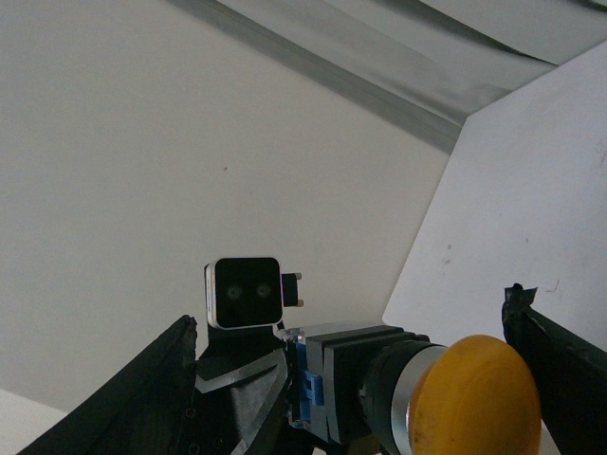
Centering the tool tip on the yellow button calls for a sideways translation of 26 millimetres to the right.
